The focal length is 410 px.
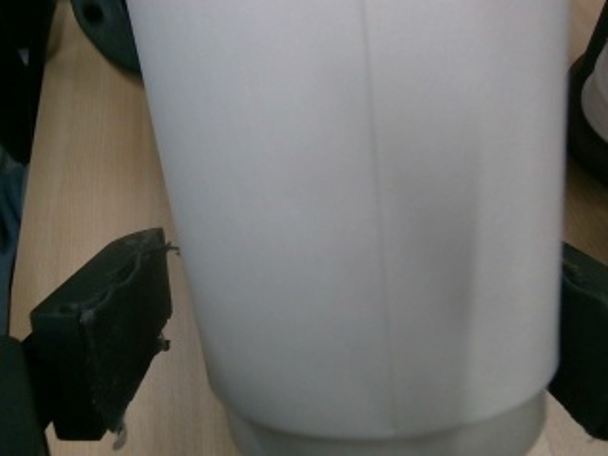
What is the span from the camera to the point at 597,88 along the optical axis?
0.615 ft

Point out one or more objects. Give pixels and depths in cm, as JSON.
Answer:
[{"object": "cup wall", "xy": [352, 190], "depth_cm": 5.3}]

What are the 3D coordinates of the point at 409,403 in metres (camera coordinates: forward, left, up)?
(0.061, -0.015, -0.026)

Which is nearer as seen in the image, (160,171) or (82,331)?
(82,331)

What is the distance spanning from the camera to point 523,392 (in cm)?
6.6

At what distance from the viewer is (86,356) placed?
64 millimetres

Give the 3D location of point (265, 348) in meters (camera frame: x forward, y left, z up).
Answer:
(0.062, 0.006, -0.018)

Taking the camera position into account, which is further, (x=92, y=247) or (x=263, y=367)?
(x=92, y=247)

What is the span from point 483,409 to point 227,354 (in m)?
0.041

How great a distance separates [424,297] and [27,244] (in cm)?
25.2

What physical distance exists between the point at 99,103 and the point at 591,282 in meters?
0.299

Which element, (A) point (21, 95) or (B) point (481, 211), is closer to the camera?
(B) point (481, 211)

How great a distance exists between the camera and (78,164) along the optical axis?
25.8 cm

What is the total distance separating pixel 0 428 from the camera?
49 mm

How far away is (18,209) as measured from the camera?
0.876 feet

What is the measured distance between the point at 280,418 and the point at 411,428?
2.0cm

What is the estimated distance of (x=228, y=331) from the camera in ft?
0.213

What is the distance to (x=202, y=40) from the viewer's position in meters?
0.050
